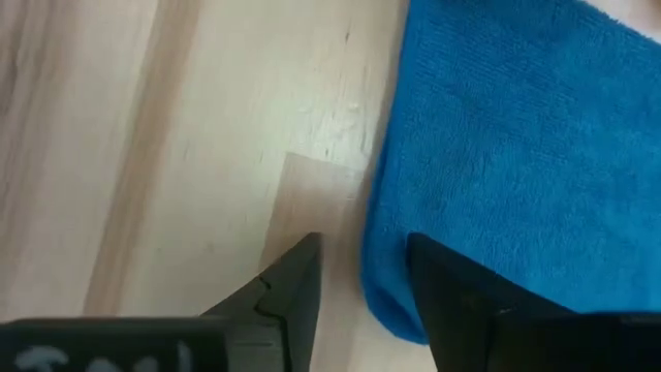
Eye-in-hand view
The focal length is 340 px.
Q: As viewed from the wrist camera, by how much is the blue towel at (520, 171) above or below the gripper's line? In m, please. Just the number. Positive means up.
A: +0.018
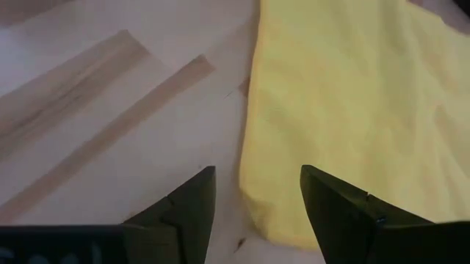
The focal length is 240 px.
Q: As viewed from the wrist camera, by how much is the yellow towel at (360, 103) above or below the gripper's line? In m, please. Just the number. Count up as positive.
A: +0.010
